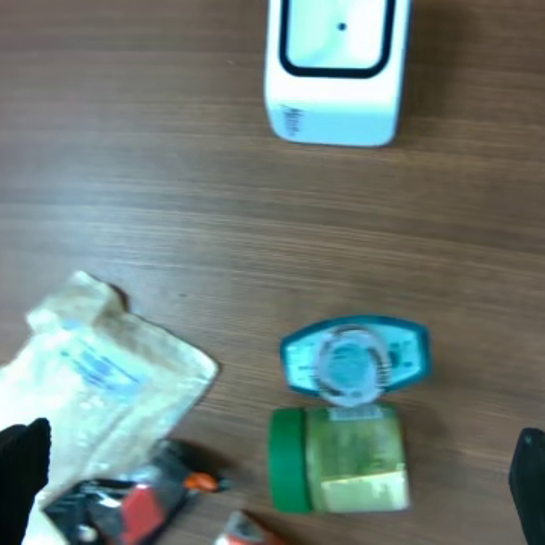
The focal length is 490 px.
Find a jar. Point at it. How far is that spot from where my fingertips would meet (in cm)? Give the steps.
Where the fingertips would meet: pixel (274, 451), depth ≈ 9.5 cm
Jar: pixel (338, 474), depth ≈ 29.0 cm
Ahead = object depth - fingertip depth = 29.0 - 9.5 = 19.5 cm
Right of the fingertips ≈ 3.8 cm
Down from the fingertips ≈ 8.5 cm
Distance = √(ahead² + right² + down²) = √(19.5² + 3.8² + 8.5²) = 21.6 cm
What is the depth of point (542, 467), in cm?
8.4
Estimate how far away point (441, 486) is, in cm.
34.2
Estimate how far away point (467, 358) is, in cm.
34.8
